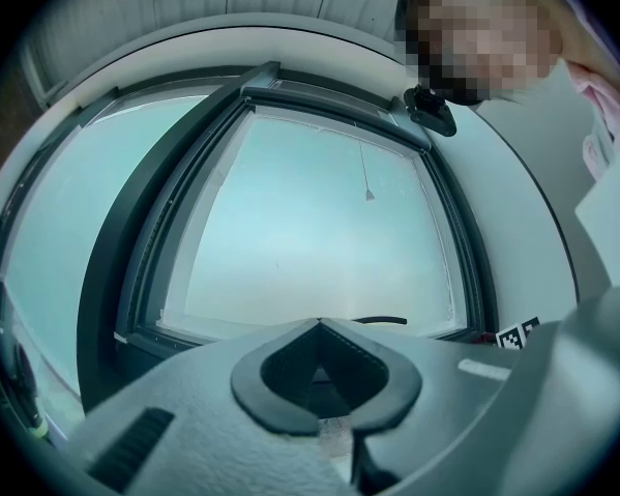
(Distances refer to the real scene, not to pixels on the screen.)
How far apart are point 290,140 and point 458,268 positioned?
705 mm

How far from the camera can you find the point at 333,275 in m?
0.338

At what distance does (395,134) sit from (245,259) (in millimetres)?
714

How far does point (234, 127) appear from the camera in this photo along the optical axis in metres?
0.406

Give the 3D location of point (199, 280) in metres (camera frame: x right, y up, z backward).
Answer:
(-0.223, -0.065, -0.278)

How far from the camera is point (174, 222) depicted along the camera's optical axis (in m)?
0.257

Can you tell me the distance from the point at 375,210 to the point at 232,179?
410 millimetres

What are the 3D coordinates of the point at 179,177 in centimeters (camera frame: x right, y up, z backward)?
(-27.0, 14.3, -25.4)

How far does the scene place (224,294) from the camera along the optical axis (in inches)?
11.00

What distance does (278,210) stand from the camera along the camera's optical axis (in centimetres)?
36.8

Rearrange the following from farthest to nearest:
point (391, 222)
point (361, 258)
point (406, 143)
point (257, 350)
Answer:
point (406, 143) → point (391, 222) → point (361, 258) → point (257, 350)

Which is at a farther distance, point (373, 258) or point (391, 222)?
point (391, 222)

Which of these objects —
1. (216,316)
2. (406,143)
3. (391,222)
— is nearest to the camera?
(216,316)

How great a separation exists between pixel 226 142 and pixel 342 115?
419 mm

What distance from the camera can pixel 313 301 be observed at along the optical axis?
30.9cm

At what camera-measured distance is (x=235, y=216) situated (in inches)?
13.39

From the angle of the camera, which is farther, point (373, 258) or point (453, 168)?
point (453, 168)

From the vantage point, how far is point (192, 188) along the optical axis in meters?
0.294

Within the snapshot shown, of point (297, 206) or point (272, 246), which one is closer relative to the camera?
point (272, 246)

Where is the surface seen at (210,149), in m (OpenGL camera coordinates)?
(-0.261, 0.255, -0.330)

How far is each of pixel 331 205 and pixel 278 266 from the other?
0.698 feet

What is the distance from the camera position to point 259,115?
0.493 meters

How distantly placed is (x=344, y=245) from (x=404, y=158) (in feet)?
1.923
